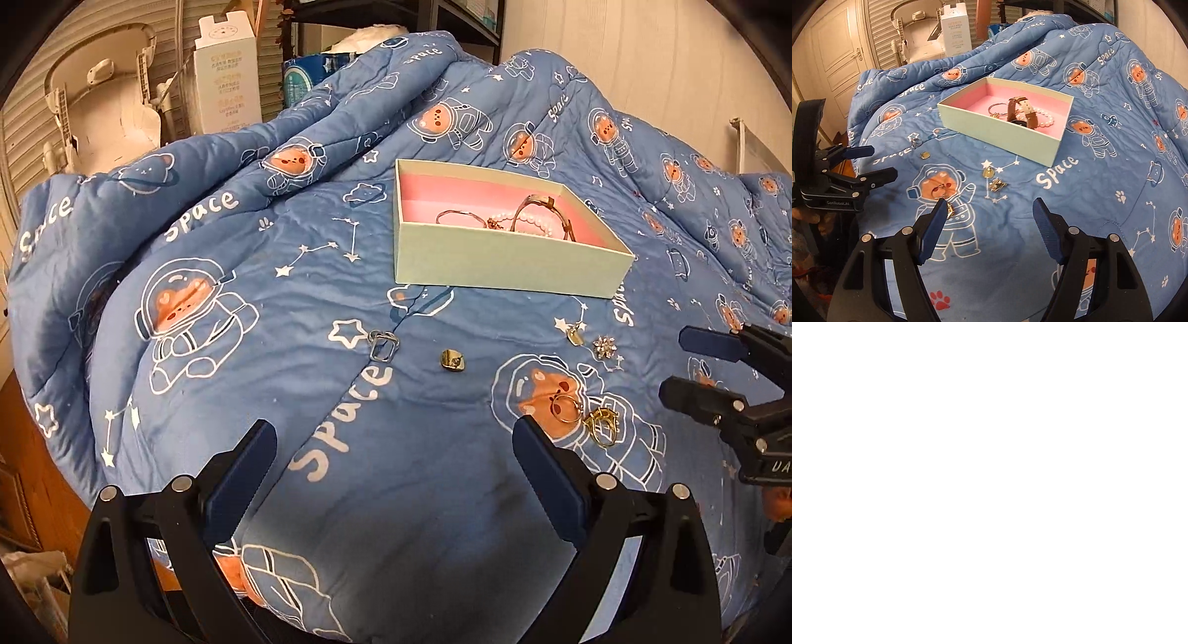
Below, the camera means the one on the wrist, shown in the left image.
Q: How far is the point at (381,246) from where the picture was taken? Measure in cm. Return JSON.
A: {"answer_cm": 24.3}
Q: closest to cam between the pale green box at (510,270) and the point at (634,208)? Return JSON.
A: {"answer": "pale green box at (510,270)"}
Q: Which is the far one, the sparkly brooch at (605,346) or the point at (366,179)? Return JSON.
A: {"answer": "point at (366,179)"}
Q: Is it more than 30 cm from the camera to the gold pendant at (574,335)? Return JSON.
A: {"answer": false}
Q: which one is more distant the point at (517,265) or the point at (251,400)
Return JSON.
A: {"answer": "point at (517,265)"}
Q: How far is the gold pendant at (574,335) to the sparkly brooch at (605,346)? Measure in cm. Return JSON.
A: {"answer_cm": 2.5}
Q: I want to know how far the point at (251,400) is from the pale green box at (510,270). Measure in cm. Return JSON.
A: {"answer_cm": 18.5}
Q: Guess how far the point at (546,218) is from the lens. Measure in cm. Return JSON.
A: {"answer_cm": 31.8}
